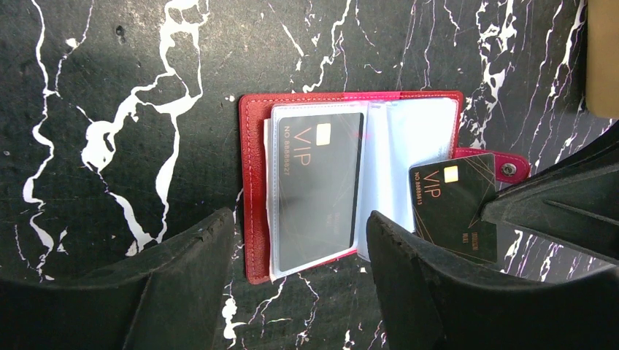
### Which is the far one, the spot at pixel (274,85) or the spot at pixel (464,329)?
The spot at pixel (274,85).

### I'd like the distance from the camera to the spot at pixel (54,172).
~0.120 m.

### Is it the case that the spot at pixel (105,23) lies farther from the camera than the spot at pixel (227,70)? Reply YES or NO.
NO.

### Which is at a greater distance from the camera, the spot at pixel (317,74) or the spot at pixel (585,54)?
The spot at pixel (585,54).

